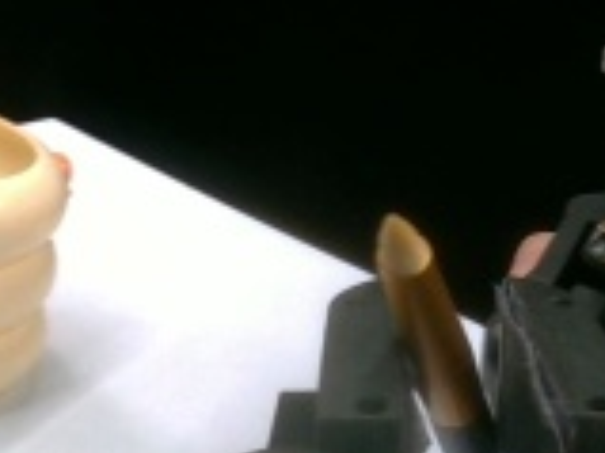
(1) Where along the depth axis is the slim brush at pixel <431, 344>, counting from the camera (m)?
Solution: 0.089
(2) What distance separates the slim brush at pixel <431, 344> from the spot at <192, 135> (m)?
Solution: 1.094
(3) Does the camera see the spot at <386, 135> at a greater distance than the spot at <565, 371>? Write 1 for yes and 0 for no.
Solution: 1
